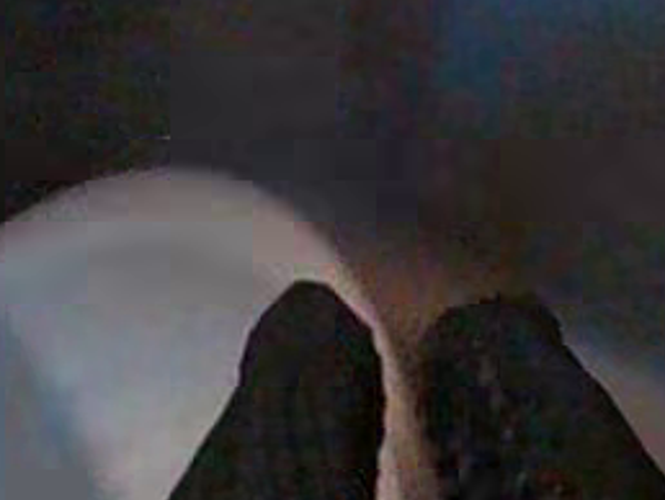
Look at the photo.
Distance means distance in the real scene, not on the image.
Between the spot at x=248, y=423 and the spot at x=300, y=14, how far is it?
Answer: Around 25.9 centimeters
Between the spot at x=498, y=94 and the spot at x=442, y=240, how far is it?
Answer: Around 6.0 centimeters
Between the spot at x=653, y=6 and the spot at x=284, y=81, how far is it?
Answer: Around 11.5 centimeters
how far away is the spot at x=622, y=63 from the camera in this shot
Answer: Around 32.2 centimeters
Between the spot at x=248, y=423 and the spot at x=653, y=6, which is at greater depth?
Answer: The spot at x=653, y=6
Is the spot at x=498, y=94 more than 20 centimeters from where the picture was taken? Reply YES or NO.
Answer: YES
distance from camera to the spot at x=442, y=240?
Answer: Around 37.2 centimeters
